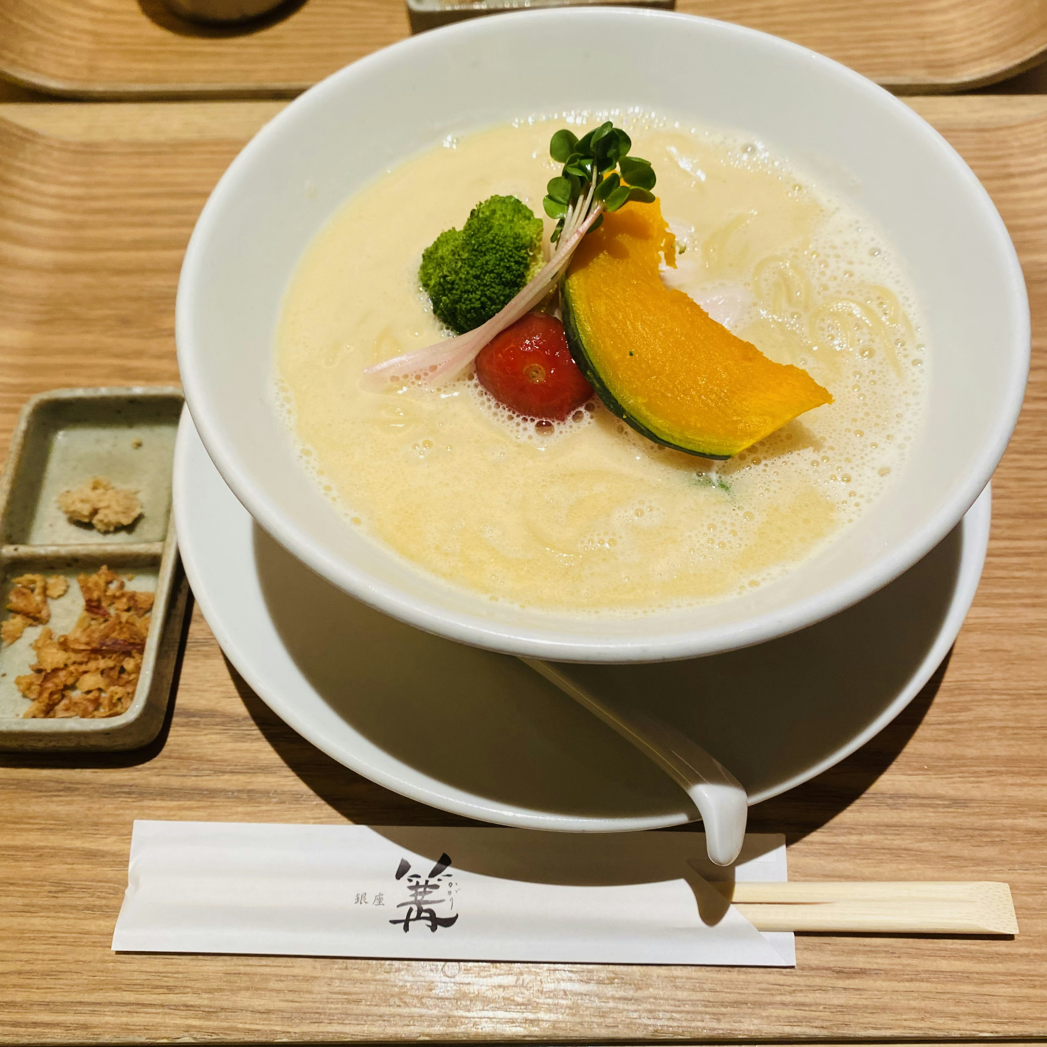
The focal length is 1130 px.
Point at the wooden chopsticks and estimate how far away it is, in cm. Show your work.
Position in the image: (875, 907)
Edge pixels: (712, 884), (1014, 911)
Span in the image = √((1014 − 712)² + (911 − 884)²) = 303 px
Physical span ≈ 7.8 cm
Depth = focal length × physical span ÷ span in the image = 1130 × 7.8 ÷ 303 = 29.1 cm
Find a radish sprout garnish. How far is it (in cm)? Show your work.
Position in the image: (575, 217)
Edge pixels: (378, 388), (631, 144)
Span in the image = √((631 − 378)² + (388 − 144)²) = 351 px
Physical span ≈ 8.9 cm
Depth = focal length × physical span ÷ span in the image = 1130 × 8.9 ÷ 351 = 28.7 cm
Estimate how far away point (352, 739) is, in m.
0.282
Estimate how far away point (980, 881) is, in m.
0.295
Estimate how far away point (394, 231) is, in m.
0.330
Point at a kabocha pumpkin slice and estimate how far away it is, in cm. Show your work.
Position in the image: (669, 346)
Edge pixels: (577, 250), (759, 439)
Span in the image = √((759 − 577)² + (439 − 250)²) = 262 px
Physical span ≈ 6.4 cm
Depth = focal length × physical span ÷ span in the image = 1130 × 6.4 ÷ 262 = 27.6 cm
